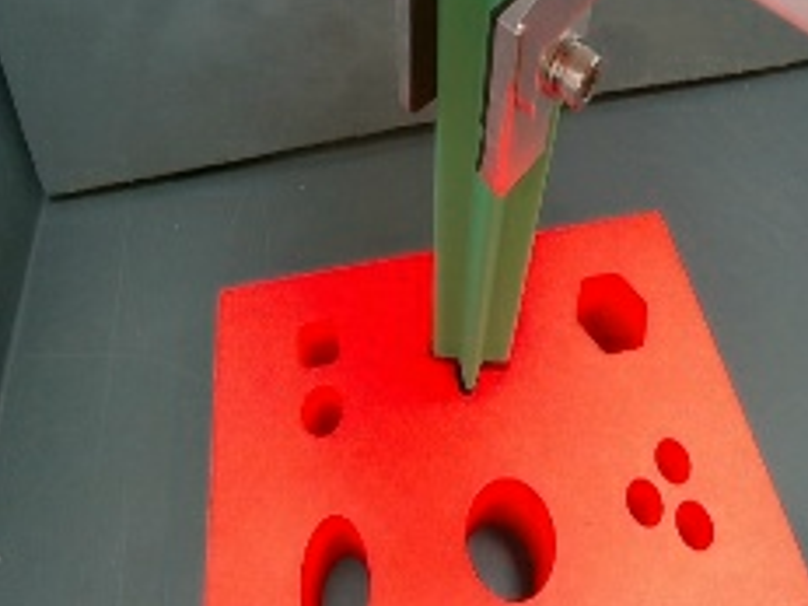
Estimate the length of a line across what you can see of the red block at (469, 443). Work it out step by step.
Real span ≈ 23.1 cm
Opposite edges: (215, 443), (753, 443)
Span in pixels = 753 - 215 = 538 px
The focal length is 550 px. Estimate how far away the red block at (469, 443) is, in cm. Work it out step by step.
Distance = focal length × real span / span in pixels = 550 × 23.1 / 538 = 23.6 cm
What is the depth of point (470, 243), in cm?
18.3
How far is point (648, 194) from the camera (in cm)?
36.5
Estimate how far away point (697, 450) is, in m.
0.23
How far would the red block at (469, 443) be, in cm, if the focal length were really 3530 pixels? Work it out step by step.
Distance = focal length × real span / span in pixels = 3530 × 23.1 / 538 = 151.6 cm
